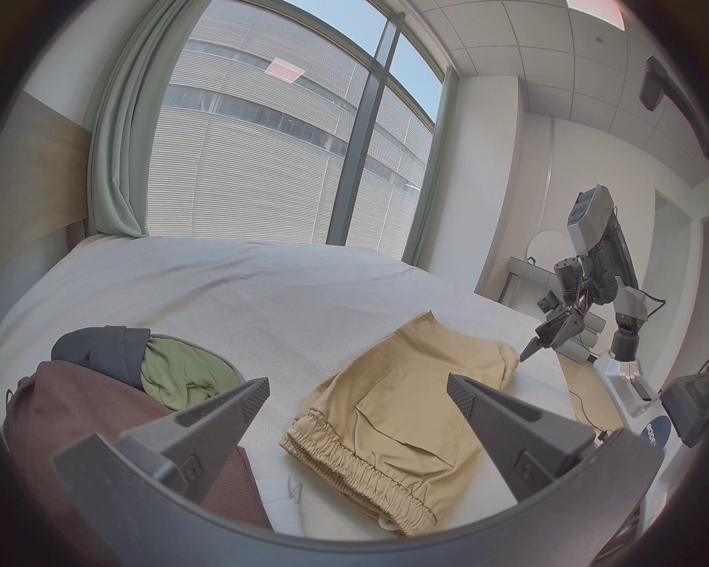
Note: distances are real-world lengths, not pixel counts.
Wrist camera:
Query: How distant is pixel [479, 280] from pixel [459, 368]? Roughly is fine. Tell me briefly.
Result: Estimated: 188cm.
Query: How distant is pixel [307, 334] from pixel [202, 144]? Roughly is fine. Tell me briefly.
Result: Estimated: 114cm.
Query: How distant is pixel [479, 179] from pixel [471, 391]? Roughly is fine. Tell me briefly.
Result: Estimated: 229cm.
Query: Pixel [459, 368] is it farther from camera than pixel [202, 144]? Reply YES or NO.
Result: NO
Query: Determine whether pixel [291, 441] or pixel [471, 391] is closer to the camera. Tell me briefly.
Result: Pretty sure it's pixel [471, 391].
